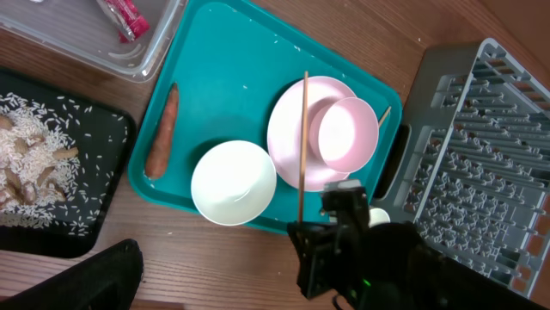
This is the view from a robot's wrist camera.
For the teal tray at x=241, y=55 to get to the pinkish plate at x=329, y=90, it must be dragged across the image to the right.
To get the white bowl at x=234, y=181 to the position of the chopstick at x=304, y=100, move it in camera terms 0.105 metres to the right, 0.123 metres up and 0.028 metres forward.
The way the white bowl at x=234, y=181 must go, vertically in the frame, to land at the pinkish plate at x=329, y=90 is up.
